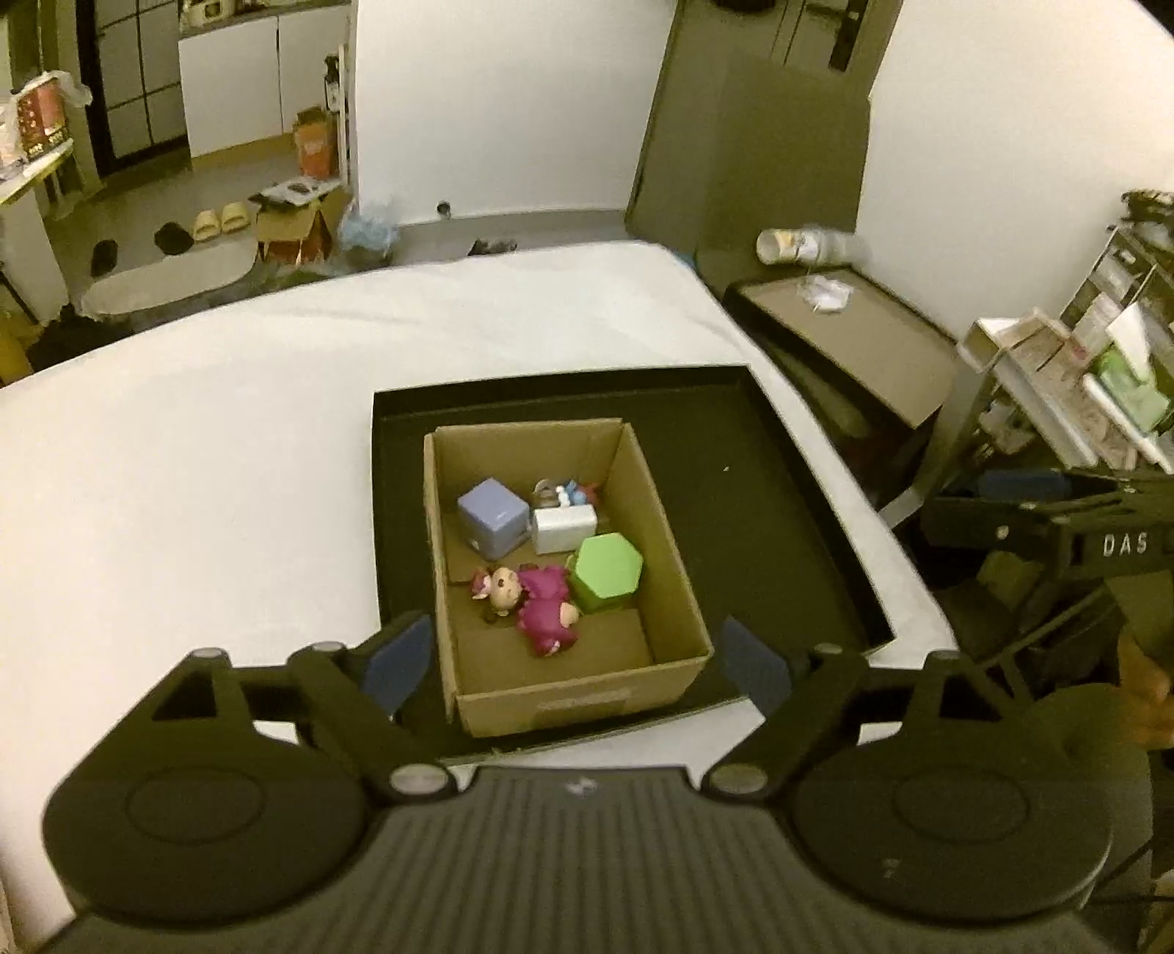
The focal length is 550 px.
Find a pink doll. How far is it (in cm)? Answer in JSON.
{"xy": [531, 596], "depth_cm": 38.6}
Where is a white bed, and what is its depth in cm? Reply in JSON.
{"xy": [183, 478], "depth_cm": 41.7}
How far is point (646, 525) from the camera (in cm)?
38.5
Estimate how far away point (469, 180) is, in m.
1.37
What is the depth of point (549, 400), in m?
0.52
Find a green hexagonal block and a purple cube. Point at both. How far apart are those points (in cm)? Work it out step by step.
Green hexagonal block: at (608, 571), depth ≈ 38.6 cm
Purple cube: at (493, 517), depth ≈ 39.1 cm
Gap in the image plane ≈ 9.1 cm
Depth gap = 39.1 - 38.6 = 0.5 cm
Distance = sqrt(gap in the image plane^2 + depth gap^2) = sqrt(9.1^2 + 0.5^2) = 9.1 cm
